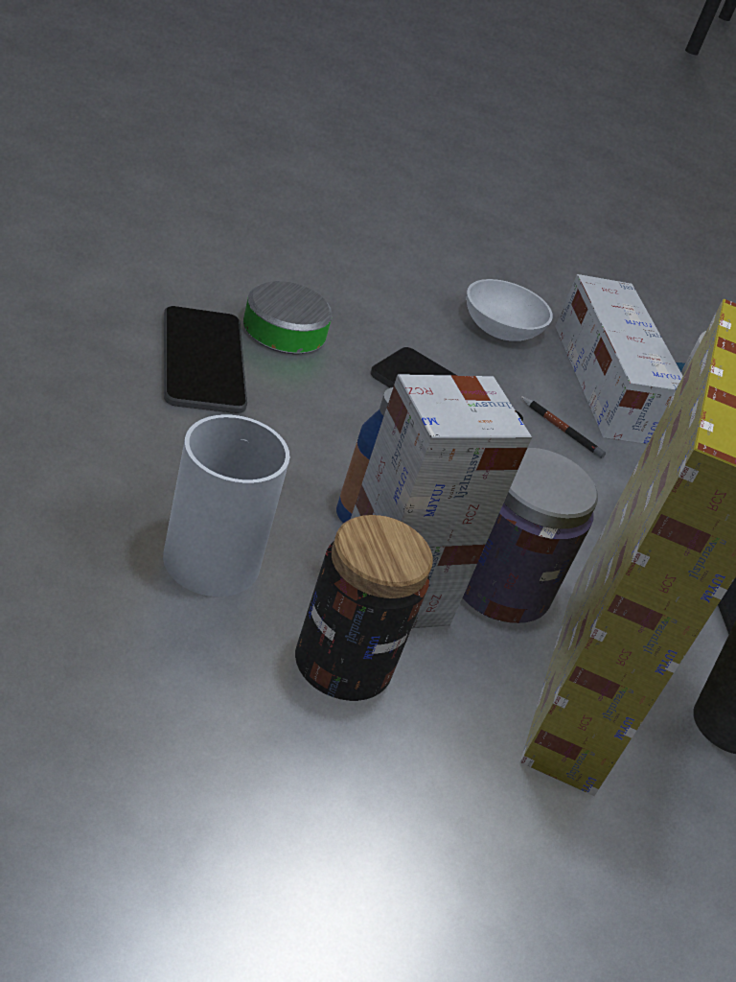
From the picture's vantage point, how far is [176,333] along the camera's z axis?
3.530 feet

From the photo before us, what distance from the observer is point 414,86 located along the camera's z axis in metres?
1.764

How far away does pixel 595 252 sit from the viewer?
4.820 feet

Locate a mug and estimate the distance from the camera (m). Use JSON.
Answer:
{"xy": [224, 507], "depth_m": 0.786}

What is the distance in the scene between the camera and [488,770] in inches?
30.85

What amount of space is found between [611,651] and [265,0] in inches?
60.48

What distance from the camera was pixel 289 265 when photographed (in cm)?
124.5

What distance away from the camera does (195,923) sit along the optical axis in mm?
647

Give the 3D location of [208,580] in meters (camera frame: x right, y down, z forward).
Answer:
(-0.117, 0.066, 0.831)

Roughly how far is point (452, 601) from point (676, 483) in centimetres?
26.8

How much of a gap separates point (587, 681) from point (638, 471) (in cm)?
18.0

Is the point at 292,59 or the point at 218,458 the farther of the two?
the point at 292,59

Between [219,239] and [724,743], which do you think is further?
[219,239]

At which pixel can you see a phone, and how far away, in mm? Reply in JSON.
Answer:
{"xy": [203, 361], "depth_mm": 1052}

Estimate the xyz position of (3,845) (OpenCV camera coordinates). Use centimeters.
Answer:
(-21.1, 20.5, 65.4)

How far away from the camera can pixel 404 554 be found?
29.40 inches

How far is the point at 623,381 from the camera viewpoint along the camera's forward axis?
1.110 m

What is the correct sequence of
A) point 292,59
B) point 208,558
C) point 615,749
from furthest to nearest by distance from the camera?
point 292,59 → point 208,558 → point 615,749

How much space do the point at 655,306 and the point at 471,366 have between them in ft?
1.116
